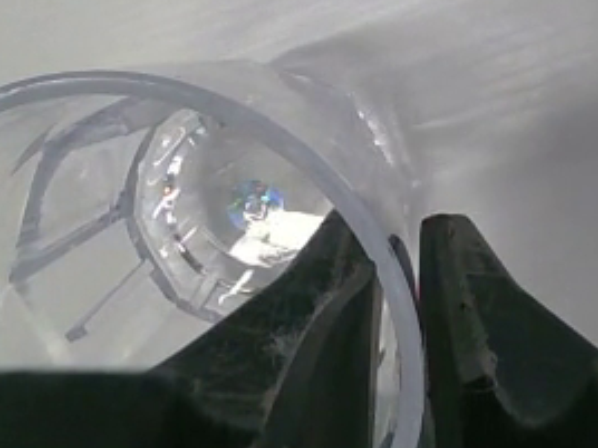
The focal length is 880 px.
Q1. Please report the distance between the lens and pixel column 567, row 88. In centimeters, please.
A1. Close to 19.4 cm.

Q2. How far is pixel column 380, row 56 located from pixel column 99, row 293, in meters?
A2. Straight line: 0.083 m.

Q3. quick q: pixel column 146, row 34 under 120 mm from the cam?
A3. No

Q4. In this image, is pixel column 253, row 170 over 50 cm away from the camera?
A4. No

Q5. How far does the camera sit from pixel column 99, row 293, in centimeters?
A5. Looks like 18.4 cm.

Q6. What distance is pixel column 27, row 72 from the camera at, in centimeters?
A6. Roughly 24.5 cm.

